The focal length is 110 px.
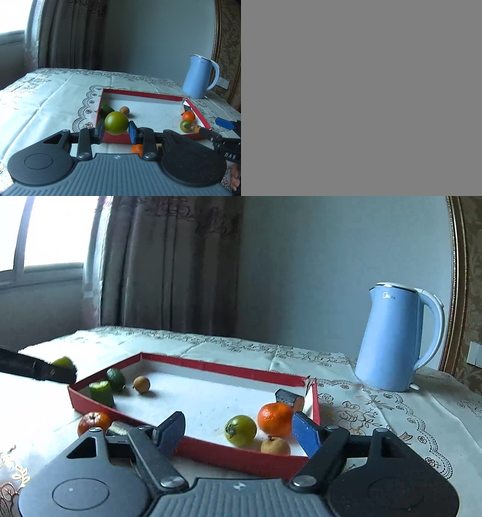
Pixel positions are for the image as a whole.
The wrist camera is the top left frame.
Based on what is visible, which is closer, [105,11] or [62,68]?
[62,68]

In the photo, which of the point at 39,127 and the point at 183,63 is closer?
the point at 39,127

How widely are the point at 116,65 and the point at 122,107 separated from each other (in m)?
1.077

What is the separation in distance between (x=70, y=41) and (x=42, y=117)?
0.757m

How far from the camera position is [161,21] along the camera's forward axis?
0.947 meters

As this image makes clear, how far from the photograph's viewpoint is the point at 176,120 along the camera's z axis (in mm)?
303

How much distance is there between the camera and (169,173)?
42 millimetres

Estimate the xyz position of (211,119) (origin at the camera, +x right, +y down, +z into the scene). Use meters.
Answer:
(0.373, 0.094, 0.321)

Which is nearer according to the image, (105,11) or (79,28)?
(79,28)

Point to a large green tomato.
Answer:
[116, 123]

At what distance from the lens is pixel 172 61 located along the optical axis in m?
1.066

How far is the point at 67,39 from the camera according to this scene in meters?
0.744

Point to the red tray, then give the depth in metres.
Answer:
[141,94], 0.368 metres

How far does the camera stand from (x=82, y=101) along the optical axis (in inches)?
13.10

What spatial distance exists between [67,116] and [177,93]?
502 mm

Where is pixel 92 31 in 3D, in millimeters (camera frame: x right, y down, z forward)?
(-272, -684, 1044)

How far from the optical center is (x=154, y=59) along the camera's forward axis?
113.3cm

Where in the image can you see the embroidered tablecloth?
(37,102)

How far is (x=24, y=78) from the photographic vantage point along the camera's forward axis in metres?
0.430

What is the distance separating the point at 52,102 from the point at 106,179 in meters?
0.321
